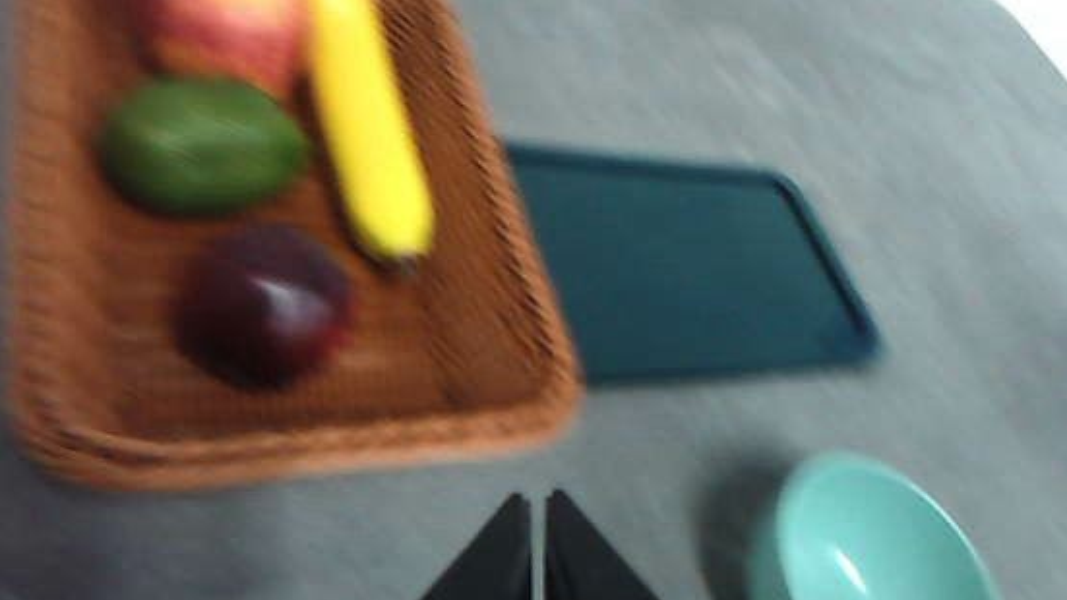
measured depth of the plum at (268, 308) - 31 cm
measured depth of the brown wicker basket at (488, 353) - 37 cm
measured depth of the banana at (355, 62) - 41 cm
